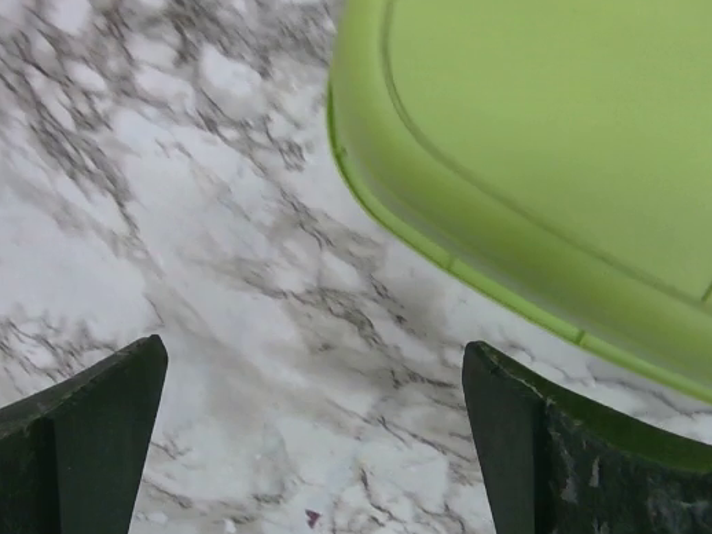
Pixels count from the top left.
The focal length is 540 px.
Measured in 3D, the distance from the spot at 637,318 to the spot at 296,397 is 154 mm.
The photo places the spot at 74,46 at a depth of 251 mm.
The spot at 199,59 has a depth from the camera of 238 mm.
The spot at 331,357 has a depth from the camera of 241 mm.
